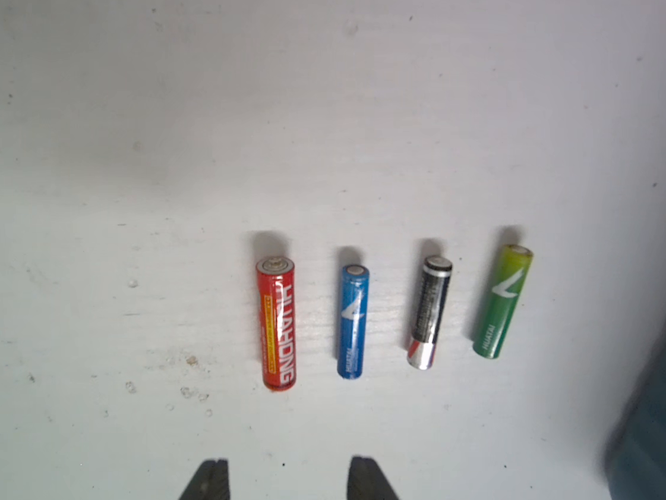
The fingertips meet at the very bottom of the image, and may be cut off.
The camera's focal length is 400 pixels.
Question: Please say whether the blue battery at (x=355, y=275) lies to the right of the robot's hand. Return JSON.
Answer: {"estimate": true}

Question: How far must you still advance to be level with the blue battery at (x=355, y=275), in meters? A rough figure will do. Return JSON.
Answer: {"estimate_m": 0.06}

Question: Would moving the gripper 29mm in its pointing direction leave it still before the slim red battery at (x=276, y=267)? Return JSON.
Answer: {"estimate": true}

